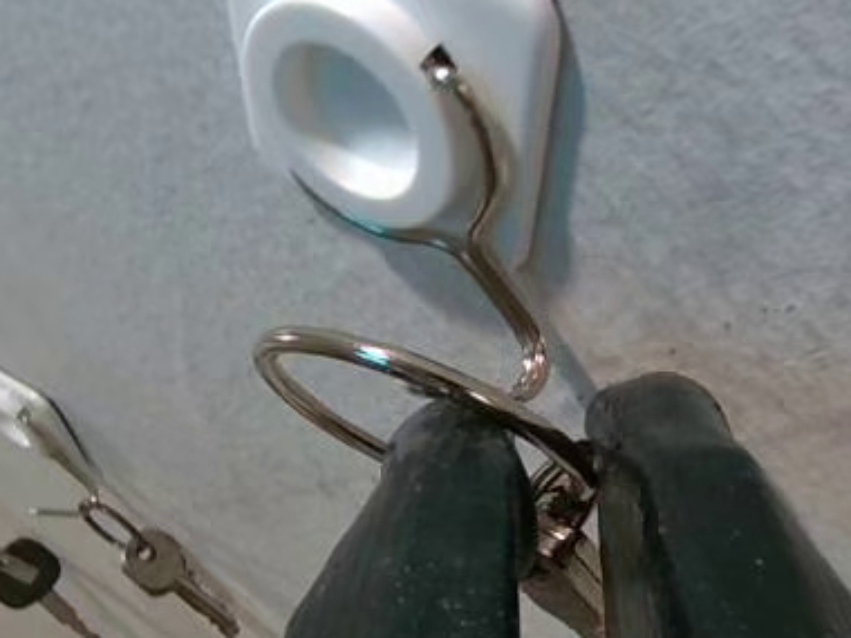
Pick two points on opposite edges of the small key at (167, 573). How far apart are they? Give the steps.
Actual size ~ 5.4 cm
Edge pixels: (131, 537), (231, 637)
Apparent size = sqrt((231 - 131)**2 + (637 - 537)**2) = 141 px
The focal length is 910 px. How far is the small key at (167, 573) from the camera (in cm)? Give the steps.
Depth = focal length * actual size / apparent size = 910 * 5.4 / 141 = 34.9 cm
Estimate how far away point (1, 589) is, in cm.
49.1
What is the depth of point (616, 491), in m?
0.089
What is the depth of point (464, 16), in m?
0.091
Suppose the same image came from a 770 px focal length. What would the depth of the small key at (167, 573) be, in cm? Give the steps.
Depth = focal length * actual size / apparent size = 770 * 5.4 / 141 = 29.5 cm
